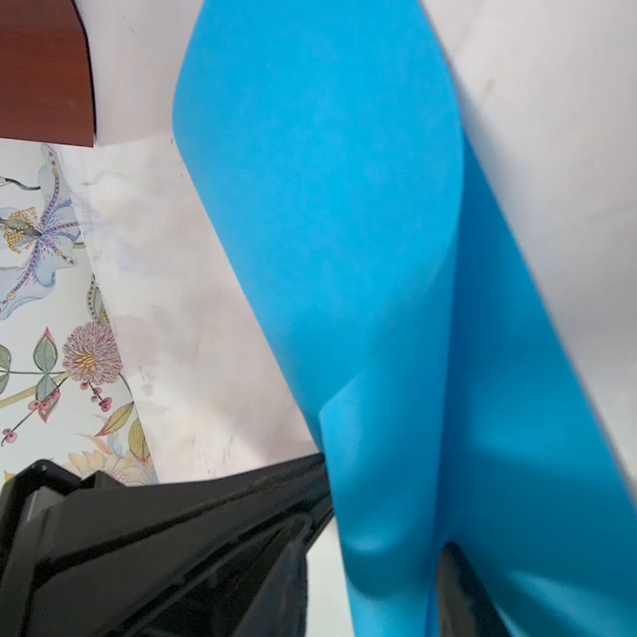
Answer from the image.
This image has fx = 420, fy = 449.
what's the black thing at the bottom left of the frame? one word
Gripper
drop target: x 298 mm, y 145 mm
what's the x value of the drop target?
The drop target's x value is 298 mm.
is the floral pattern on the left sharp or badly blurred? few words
Fairly sharp, pattern details visible
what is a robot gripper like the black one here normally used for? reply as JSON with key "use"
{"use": "grasping and holding objects"}
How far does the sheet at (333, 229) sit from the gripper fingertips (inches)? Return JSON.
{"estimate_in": 2.8}
